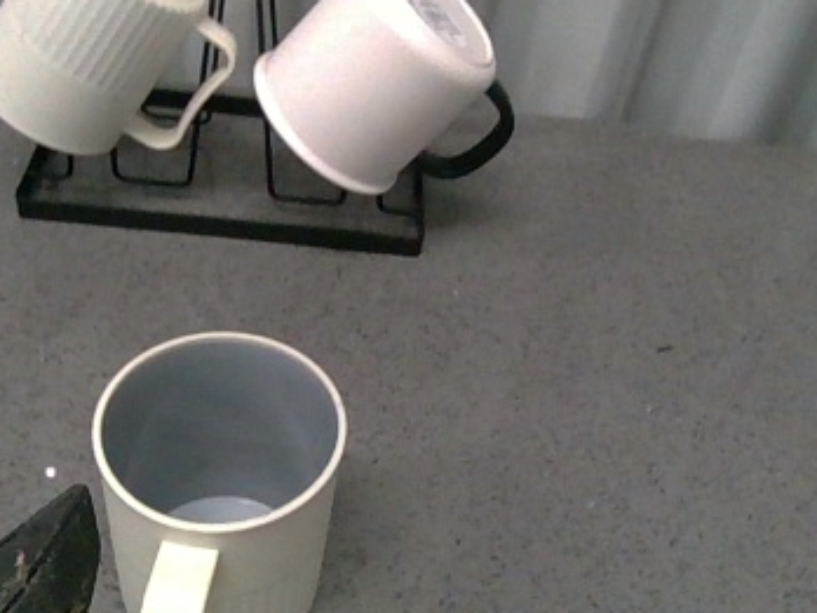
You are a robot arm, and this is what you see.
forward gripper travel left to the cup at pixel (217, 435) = 8.4 in
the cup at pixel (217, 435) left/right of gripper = left
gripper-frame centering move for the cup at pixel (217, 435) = left by 3.0 in, down by 6.3 in
